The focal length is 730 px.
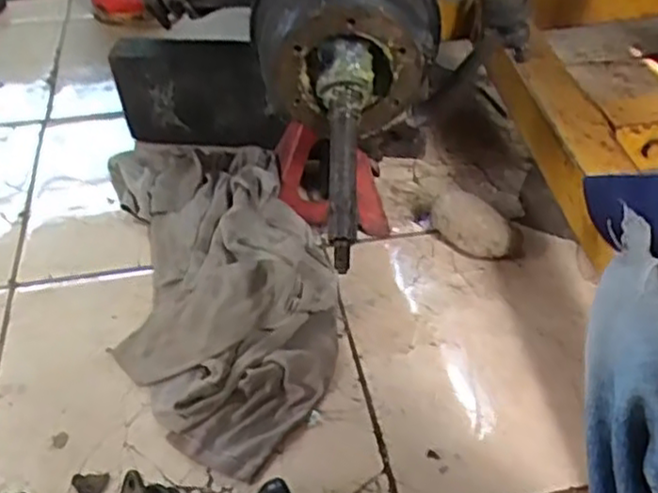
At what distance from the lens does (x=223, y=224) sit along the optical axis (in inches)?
35.38

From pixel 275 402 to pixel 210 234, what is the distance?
0.25 meters

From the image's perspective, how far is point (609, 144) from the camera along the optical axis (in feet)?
2.66

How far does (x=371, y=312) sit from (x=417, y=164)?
290 millimetres

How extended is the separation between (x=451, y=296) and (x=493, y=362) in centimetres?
10.5

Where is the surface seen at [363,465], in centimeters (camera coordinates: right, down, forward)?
(3.5, 21.8, 72.2)

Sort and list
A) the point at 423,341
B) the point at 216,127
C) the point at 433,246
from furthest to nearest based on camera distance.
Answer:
the point at 216,127 → the point at 433,246 → the point at 423,341

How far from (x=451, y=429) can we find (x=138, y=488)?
0.32 meters

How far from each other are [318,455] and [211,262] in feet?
0.93

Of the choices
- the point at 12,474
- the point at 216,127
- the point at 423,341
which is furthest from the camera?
the point at 216,127

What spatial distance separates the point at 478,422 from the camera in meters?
0.76

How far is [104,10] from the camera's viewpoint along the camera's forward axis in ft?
4.38

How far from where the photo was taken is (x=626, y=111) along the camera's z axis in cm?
84.2

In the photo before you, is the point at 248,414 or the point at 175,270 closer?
the point at 248,414

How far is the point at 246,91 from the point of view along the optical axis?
103.0 centimetres

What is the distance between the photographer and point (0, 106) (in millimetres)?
1174

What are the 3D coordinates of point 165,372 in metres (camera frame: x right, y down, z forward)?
(-0.176, 0.135, 0.781)

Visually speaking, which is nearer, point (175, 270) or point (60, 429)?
point (60, 429)

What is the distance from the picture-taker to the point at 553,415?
0.77 meters

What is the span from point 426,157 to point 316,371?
1.355ft

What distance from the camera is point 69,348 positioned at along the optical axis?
813 mm

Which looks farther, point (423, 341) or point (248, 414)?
point (423, 341)

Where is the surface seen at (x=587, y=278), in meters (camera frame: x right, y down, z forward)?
(0.327, 0.040, 0.917)
